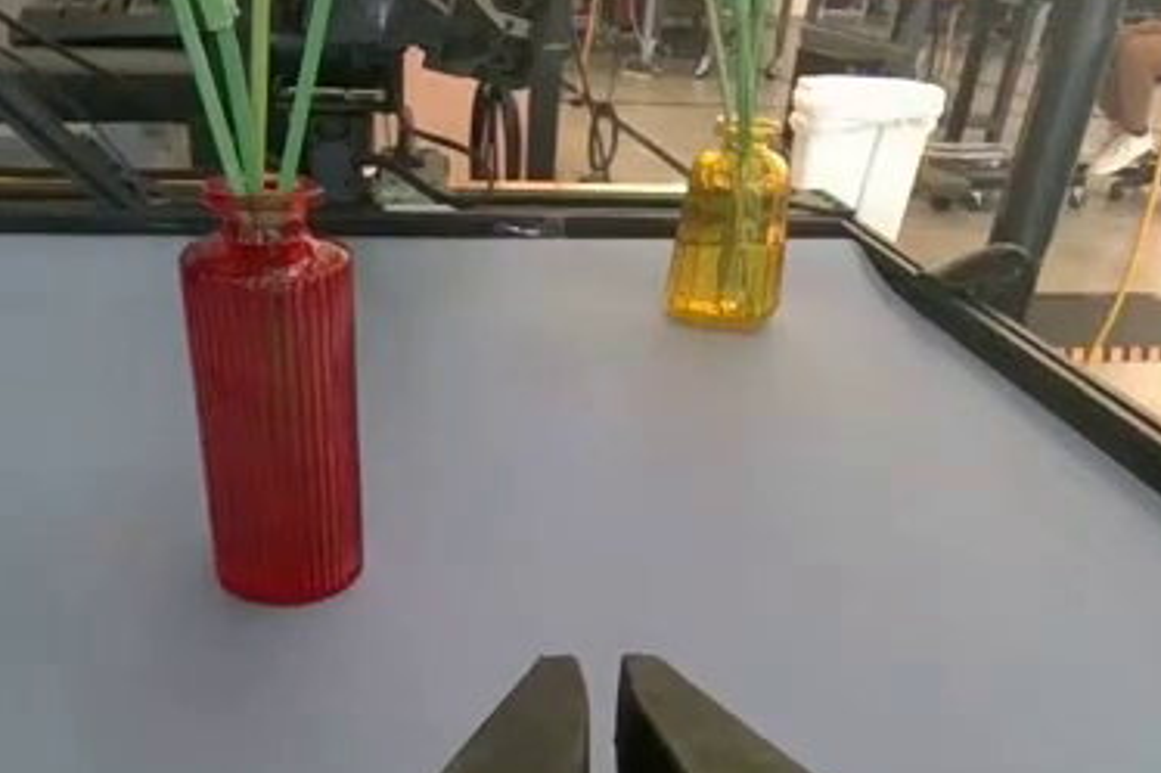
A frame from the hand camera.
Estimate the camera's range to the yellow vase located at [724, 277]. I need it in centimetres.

59.8 centimetres

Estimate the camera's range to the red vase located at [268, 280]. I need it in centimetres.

29.0 centimetres

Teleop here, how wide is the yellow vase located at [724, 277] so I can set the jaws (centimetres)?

6.1 centimetres

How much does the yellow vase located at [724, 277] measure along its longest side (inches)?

4.3 inches

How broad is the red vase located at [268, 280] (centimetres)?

5.0 centimetres

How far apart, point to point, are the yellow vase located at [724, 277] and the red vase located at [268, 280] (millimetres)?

374 millimetres

